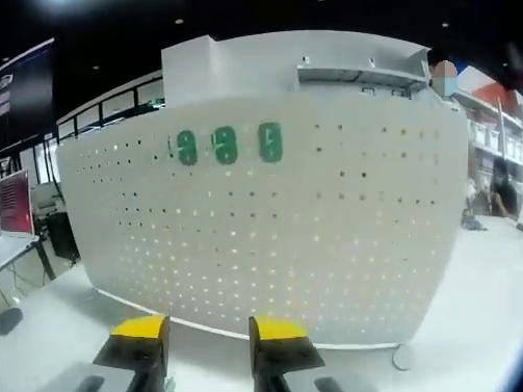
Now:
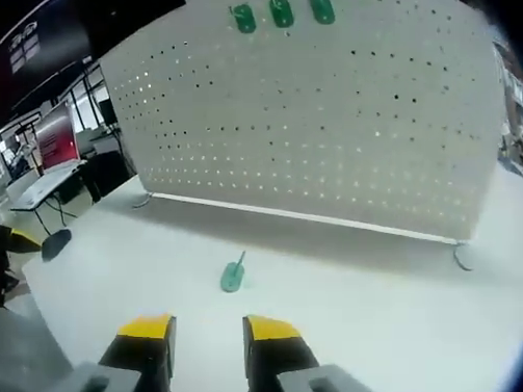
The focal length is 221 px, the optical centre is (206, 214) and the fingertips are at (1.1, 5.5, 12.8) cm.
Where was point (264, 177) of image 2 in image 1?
[211, 293]
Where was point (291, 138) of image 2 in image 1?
[240, 262]
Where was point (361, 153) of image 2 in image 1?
[313, 277]
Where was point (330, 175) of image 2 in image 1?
[279, 296]
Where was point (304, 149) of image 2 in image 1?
[253, 272]
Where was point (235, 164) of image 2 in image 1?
[182, 278]
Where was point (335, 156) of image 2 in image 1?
[285, 280]
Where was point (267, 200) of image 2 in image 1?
[212, 316]
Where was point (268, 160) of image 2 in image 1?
[215, 279]
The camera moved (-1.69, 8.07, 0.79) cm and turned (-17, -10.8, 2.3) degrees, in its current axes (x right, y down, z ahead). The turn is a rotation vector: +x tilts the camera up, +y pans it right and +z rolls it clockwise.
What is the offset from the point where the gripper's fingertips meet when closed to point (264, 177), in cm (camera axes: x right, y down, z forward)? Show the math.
Same point in image 1: (211, 293)
Lens distortion: too large to triangulate
Estimated depth ~ 34.0 cm
Right of the camera ~ 9.3 cm
Down from the camera ~ -5.9 cm
From the fingertips = (right, down, depth) - fingertips = (9.3, -5.9, 34.0) - (1.1, 5.5, 12.8) = (8.2, -11.4, 21.2) cm
Between the fingers? no
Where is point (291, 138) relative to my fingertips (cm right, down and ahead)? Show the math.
Same point in image 1: (240, 262)
Lens distortion: too large to triangulate
Estimated depth ~ 27.7 cm
Right of the camera ~ 11.9 cm
Down from the camera ~ -10.4 cm
From the fingertips = (right, down, depth) - fingertips = (11.9, -10.4, 27.7) - (1.1, 5.5, 12.8) = (10.8, -15.9, 14.9) cm
Between the fingers? no
